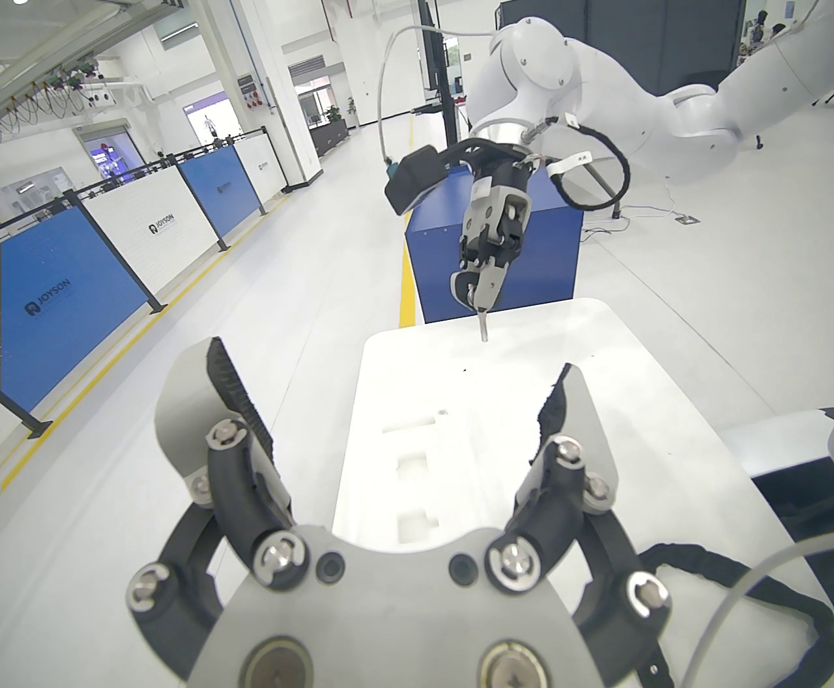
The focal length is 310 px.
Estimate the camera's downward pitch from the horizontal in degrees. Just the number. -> 37
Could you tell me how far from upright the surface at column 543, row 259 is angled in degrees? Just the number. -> 0
